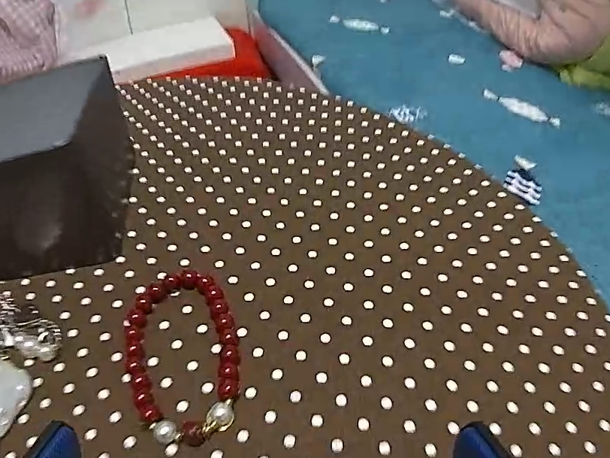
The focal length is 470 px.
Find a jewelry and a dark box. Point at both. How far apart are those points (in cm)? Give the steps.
Jewelry: at (168, 286), depth ≈ 19.8 cm
Dark box: at (10, 180), depth ≈ 16.8 cm
Gap in the image plane ≈ 7.8 cm
Depth gap = 19.8 - 16.8 = 3.0 cm
Distance = sqrt(gap in the image plane^2 + depth gap^2) = sqrt(7.8^2 + 3.0^2) = 8.4 cm
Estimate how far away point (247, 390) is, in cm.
16.8
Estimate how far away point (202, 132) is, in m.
0.275
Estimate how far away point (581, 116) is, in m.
0.776
